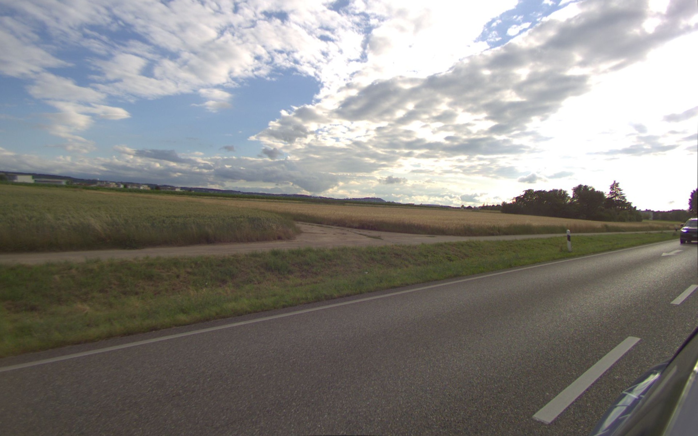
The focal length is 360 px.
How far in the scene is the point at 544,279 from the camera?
8.69 meters

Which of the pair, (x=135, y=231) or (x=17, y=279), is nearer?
(x=17, y=279)

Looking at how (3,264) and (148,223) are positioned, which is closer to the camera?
(3,264)

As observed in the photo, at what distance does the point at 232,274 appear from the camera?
9.20m

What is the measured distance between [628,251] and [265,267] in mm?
16047

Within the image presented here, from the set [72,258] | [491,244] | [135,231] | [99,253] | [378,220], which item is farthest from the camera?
[378,220]

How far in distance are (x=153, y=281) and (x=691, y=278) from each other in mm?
13127

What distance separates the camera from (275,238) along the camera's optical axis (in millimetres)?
15611

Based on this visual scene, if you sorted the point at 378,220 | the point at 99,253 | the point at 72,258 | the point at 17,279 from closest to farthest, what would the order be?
the point at 17,279, the point at 72,258, the point at 99,253, the point at 378,220

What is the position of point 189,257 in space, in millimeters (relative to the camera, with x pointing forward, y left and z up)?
(9616, 4111, -1124)

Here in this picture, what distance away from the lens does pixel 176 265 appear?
8938mm

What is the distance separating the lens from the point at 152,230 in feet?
41.0

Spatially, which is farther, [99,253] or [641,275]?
[99,253]

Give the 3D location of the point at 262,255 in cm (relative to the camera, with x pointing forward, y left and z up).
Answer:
(1070, 242, -119)

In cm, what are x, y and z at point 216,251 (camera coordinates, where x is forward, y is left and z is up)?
(1172, 415, -117)

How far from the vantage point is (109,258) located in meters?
8.45

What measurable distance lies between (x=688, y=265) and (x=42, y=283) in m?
17.7

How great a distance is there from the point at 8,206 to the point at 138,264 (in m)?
10.3

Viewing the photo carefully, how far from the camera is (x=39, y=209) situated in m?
14.0

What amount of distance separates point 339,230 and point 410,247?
820 cm

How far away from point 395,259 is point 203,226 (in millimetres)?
7481

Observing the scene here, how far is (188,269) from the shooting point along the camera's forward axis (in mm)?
8909

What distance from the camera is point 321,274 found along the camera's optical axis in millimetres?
10308
